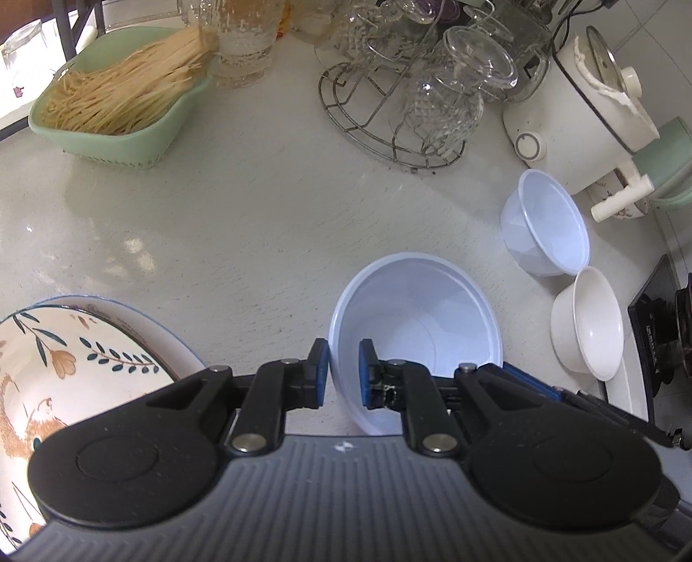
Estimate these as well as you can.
### Estimate the camera's range to the spot at 406,278.
20.0 centimetres

### Does the spot at 150,308 lie farther from the camera than the spot at 337,269?
no

### does the spot at 146,55 exceed 10 centimetres in distance from the camera
yes

### Checking: how far is the spot at 161,97 from my camera right now?
16.4 centimetres

### Tell me how far into the scene the spot at 278,33 sits, measured from the camera.
30.4 centimetres

